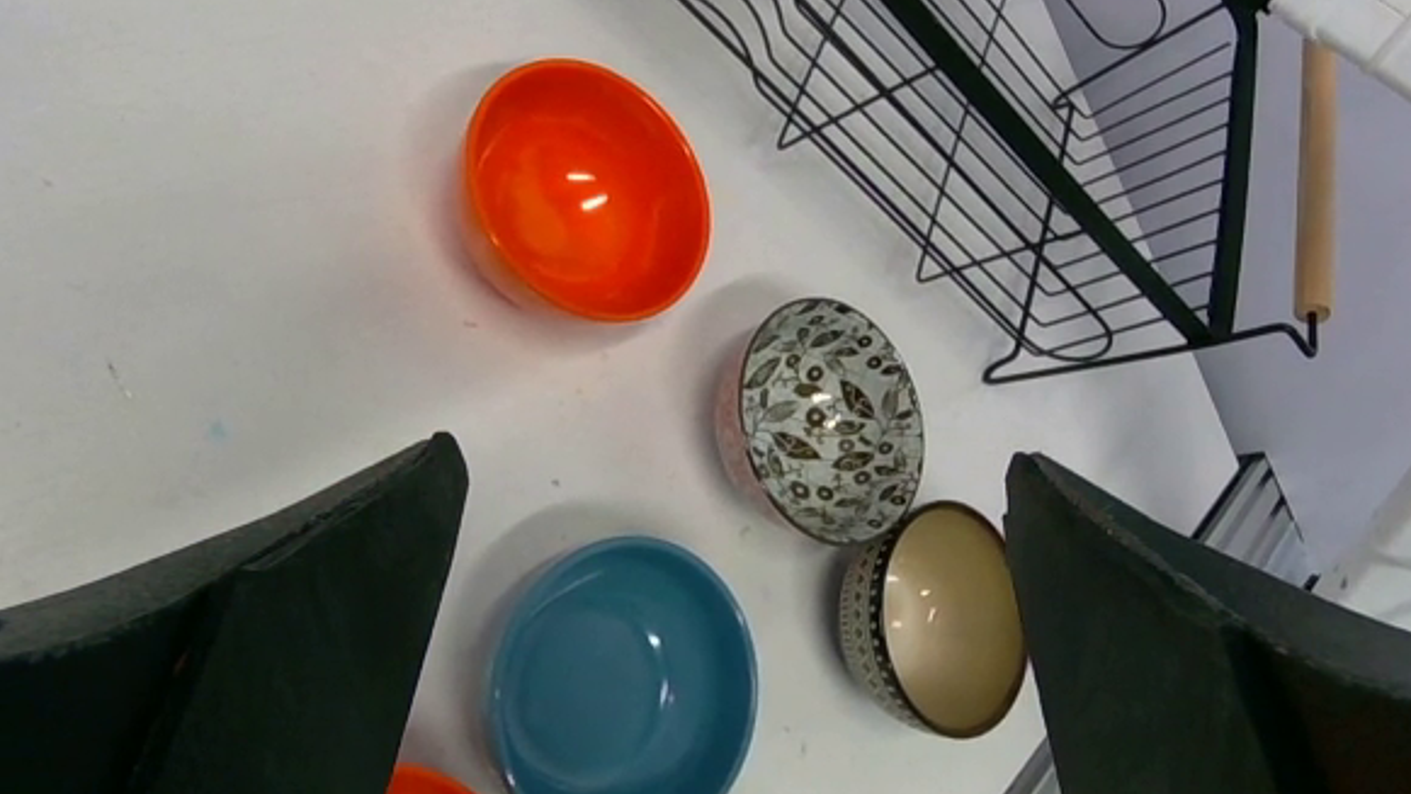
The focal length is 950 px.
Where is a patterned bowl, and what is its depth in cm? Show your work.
Pixel: (817, 421)
Endpoints: (741, 358), (916, 489)
Size in pixels = √((916 - 741)² + (489 - 358)²) = 219 px
True size ≈ 10.7 cm
Distance = focal length · true size / size in pixels = 950 · 10.7 / 219 = 46.4 cm
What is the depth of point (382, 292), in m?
0.375
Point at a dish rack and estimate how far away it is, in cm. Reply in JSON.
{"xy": [1077, 202], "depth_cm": 45.1}
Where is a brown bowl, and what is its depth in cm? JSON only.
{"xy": [931, 617], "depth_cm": 50.7}
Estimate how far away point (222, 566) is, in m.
0.093
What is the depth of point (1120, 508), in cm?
11.6
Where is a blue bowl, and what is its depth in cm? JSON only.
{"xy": [622, 666], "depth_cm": 39.5}
